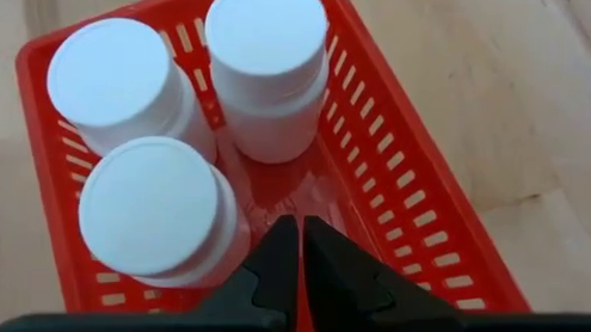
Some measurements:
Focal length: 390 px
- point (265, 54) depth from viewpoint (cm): 10.7
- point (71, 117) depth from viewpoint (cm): 9.9
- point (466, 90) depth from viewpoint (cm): 18.9
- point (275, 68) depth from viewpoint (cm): 10.6
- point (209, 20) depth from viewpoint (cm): 11.0
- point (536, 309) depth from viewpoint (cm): 15.9
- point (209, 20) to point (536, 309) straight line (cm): 16.3
